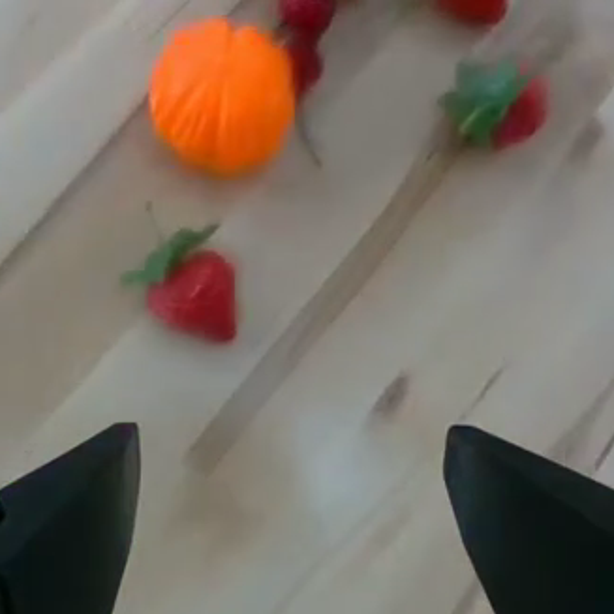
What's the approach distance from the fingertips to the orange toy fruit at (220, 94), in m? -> 0.118 metres
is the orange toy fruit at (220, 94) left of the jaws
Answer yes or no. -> yes
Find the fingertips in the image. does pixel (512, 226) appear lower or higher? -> higher
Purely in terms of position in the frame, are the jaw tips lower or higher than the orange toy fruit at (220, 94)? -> lower
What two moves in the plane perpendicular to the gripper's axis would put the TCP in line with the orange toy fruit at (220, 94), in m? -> left 0.017 metres, then up 0.064 metres
